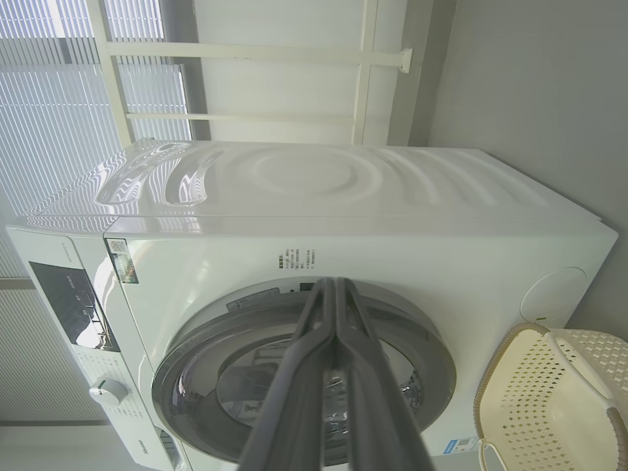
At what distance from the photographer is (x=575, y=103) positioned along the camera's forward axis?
0.540 m

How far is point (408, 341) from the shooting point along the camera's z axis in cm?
42.5

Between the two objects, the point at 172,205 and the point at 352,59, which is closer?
the point at 172,205

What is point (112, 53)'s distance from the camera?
1102 mm

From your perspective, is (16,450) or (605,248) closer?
(605,248)

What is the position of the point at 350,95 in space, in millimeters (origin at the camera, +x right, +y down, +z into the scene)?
(137, -525, 1248)

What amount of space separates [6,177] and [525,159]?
1905 millimetres

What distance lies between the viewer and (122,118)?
1.187 metres

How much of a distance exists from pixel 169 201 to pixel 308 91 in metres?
0.936

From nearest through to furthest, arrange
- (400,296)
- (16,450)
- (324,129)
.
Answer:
1. (400,296)
2. (324,129)
3. (16,450)

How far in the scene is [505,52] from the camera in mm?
731

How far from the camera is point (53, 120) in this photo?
1.306m

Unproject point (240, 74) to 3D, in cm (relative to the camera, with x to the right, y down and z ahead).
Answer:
(-26.8, -57.8, 121.0)

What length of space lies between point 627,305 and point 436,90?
85.0cm

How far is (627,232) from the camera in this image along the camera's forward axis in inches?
17.22

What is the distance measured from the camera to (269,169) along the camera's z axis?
0.604 meters

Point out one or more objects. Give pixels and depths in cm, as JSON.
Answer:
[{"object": "washing machine door", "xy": [209, 353], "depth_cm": 42.6}, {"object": "basket", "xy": [562, 406], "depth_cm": 53.0}]

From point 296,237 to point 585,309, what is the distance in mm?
494
